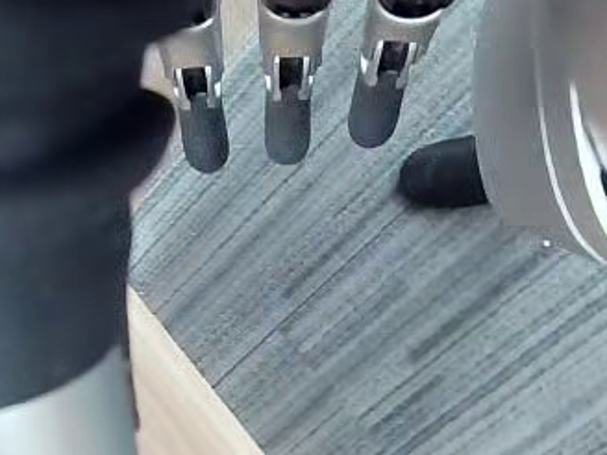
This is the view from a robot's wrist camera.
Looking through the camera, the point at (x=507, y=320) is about 575 millimetres away.
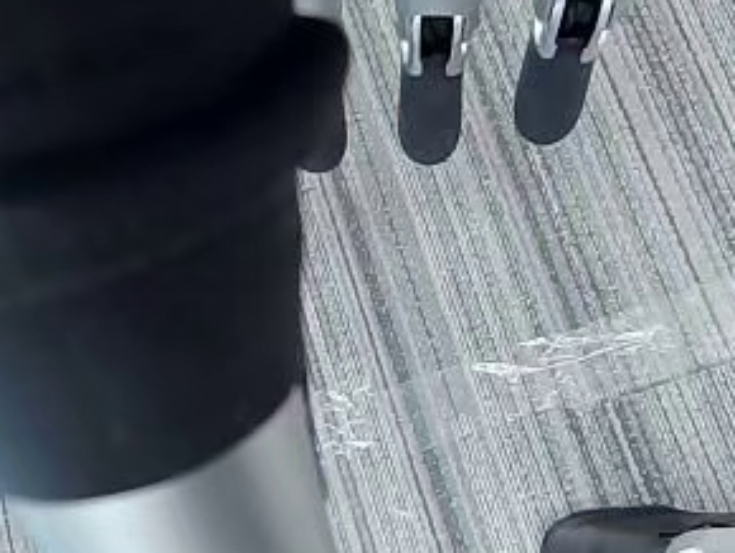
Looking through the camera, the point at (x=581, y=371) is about 580 millimetres away.
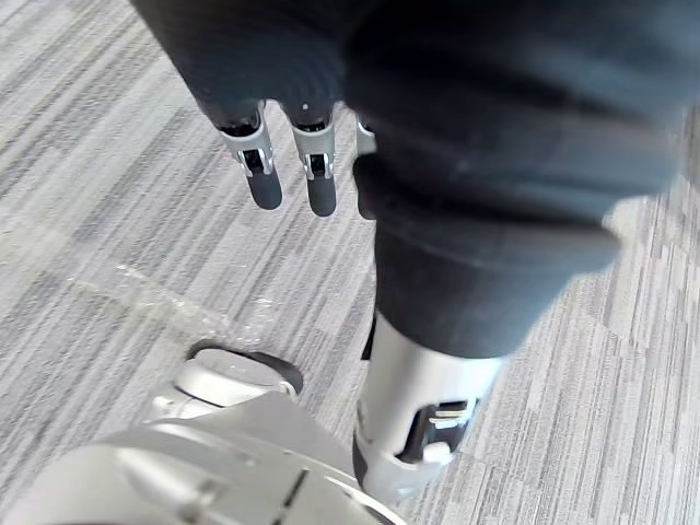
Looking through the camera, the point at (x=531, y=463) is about 779 millimetres away.
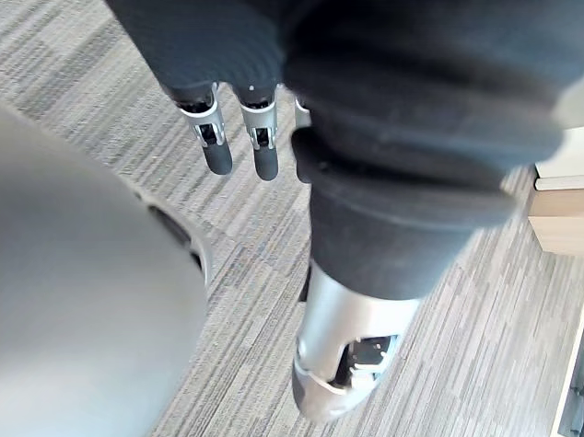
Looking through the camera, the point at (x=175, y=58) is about 66 millimetres away.
